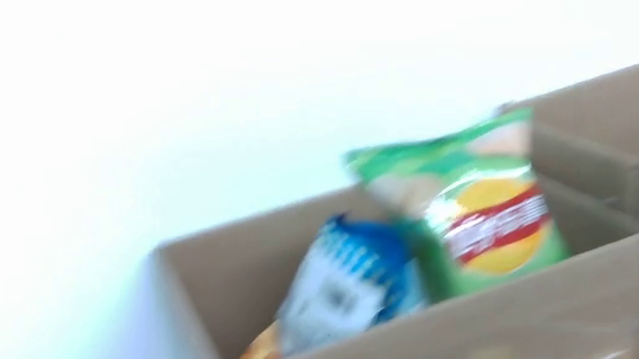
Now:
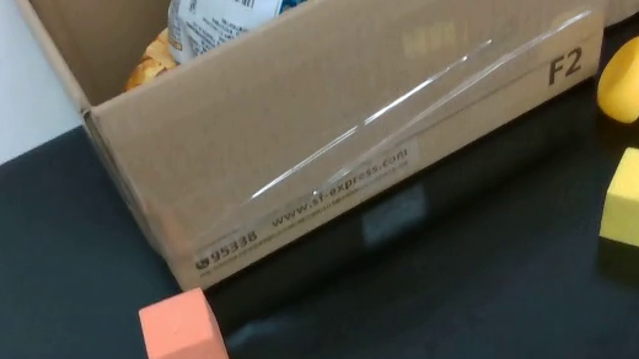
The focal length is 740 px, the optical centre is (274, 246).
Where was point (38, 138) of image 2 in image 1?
out of view
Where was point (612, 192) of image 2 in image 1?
out of view
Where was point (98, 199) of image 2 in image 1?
out of view
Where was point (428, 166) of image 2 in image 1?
out of view
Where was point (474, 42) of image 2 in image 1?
out of view
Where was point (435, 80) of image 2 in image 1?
out of view
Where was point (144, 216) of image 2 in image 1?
out of view
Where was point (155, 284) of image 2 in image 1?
out of view
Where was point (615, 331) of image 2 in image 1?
out of view
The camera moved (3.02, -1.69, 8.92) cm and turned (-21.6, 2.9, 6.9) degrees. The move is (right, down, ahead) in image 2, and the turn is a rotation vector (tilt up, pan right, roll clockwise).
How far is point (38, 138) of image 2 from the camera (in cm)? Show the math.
Match in image 1: out of view, so can't triangulate
Estimated depth ~ 56.4 cm
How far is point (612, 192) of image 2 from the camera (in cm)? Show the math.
Match in image 1: out of view, so can't triangulate
Estimated depth ~ 38.2 cm
